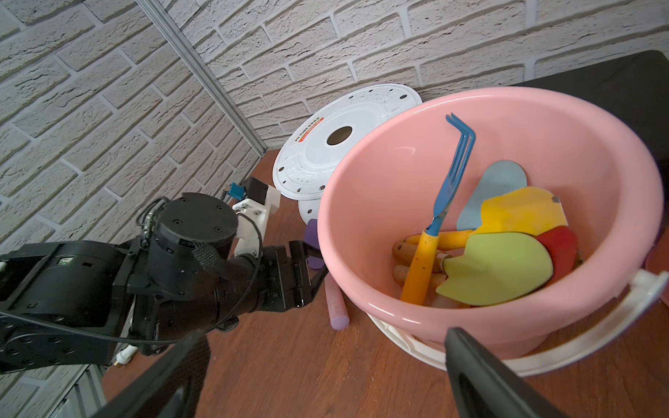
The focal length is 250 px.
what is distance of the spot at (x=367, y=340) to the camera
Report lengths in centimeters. 32.3
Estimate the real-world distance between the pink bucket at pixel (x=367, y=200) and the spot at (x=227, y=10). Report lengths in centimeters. 60.5
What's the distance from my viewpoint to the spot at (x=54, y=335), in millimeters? 168
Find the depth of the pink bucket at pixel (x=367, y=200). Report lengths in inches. 11.4
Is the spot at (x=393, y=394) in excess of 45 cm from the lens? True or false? False
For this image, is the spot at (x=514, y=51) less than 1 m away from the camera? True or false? True
